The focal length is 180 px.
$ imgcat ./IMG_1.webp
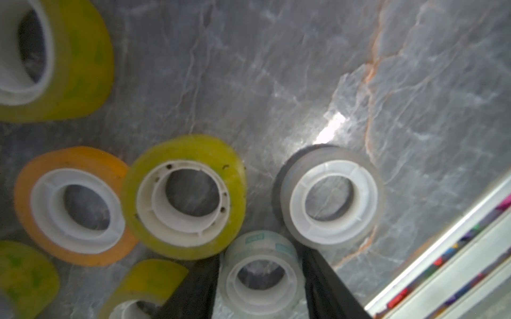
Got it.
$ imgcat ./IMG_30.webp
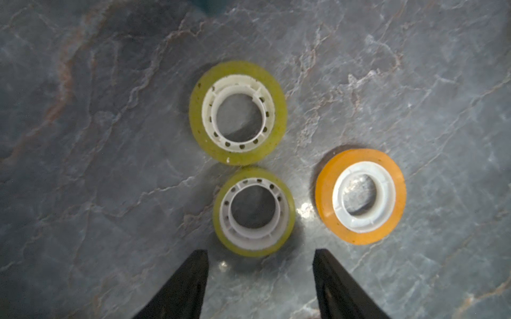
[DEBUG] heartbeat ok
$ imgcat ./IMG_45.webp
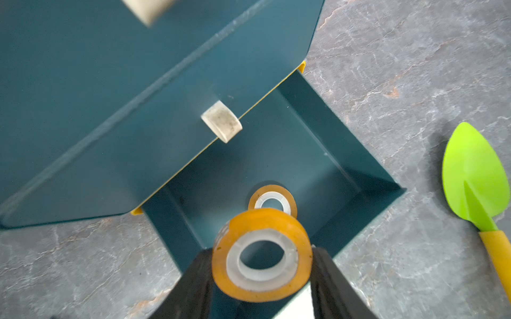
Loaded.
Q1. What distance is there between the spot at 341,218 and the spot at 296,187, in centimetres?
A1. 5.4 centimetres

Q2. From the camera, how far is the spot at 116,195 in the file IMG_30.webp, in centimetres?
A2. 10.2 centimetres

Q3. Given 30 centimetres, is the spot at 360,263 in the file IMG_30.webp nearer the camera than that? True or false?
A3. True

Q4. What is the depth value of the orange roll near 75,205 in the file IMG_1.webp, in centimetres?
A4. 8.7 centimetres

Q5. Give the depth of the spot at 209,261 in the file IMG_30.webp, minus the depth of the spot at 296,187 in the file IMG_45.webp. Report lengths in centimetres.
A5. -10.1 centimetres

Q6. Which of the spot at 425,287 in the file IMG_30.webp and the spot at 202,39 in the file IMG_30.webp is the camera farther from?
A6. The spot at 425,287 in the file IMG_30.webp

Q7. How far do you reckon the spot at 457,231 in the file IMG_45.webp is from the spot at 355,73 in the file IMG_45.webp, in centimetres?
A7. 20.5 centimetres

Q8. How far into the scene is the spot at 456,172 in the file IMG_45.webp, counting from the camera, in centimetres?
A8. 19.8 centimetres

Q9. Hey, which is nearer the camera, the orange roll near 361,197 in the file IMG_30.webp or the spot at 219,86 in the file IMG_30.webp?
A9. The spot at 219,86 in the file IMG_30.webp

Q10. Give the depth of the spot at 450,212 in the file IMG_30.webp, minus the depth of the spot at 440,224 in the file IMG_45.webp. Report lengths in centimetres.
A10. -7.7 centimetres

